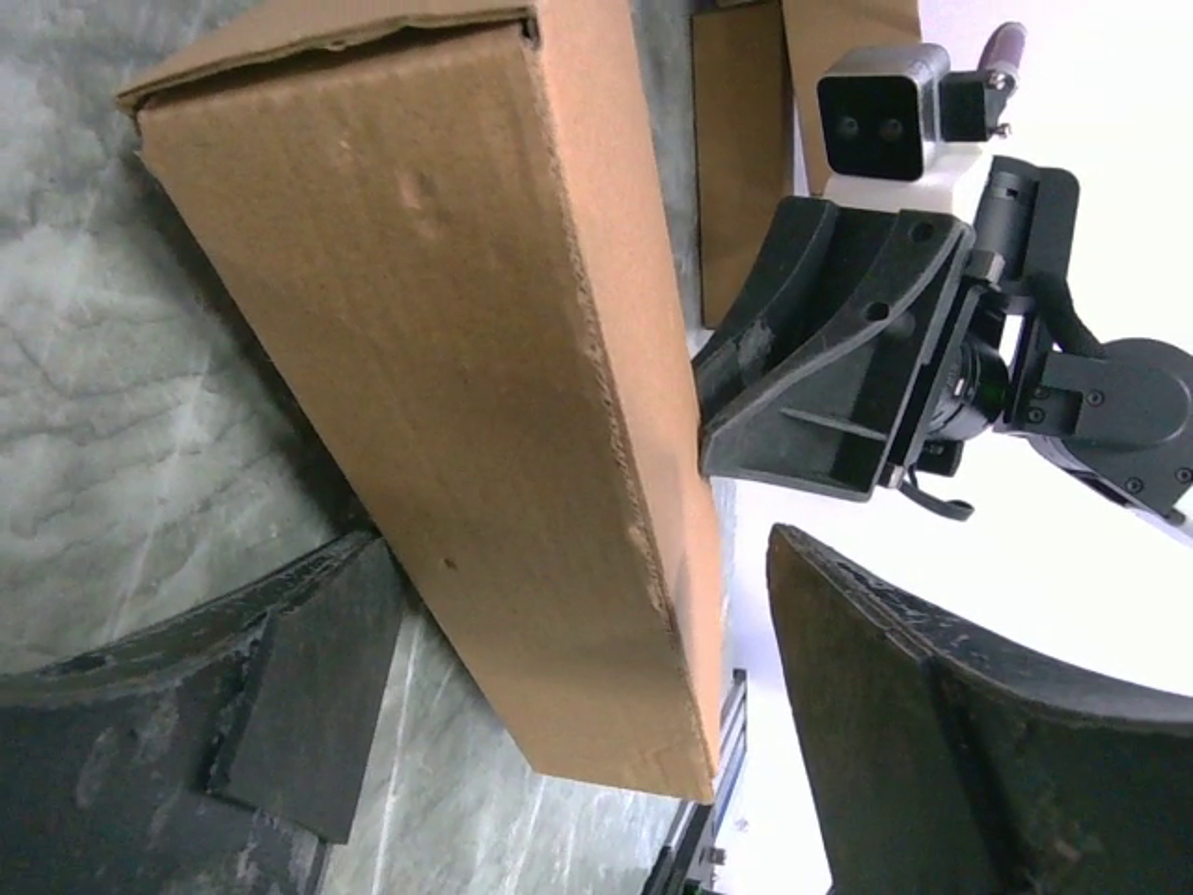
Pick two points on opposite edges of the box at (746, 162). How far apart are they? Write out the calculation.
Physical span ≈ 5.5 cm
Edges: (698, 165), (793, 161)
Span in pixels = √((793 - 698)² + (165 - 161)²) = 95 px
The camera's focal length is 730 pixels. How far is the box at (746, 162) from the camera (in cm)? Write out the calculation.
Distance from the camera = focal length · physical span / span in pixels = 730 · 5.5 / 95 = 42.3 cm
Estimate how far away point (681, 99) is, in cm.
39.9
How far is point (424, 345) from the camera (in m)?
0.10
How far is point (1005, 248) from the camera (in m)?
0.31
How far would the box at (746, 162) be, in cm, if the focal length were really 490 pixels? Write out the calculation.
Distance from the camera = focal length · physical span / span in pixels = 490 · 5.5 / 95 = 28.4 cm
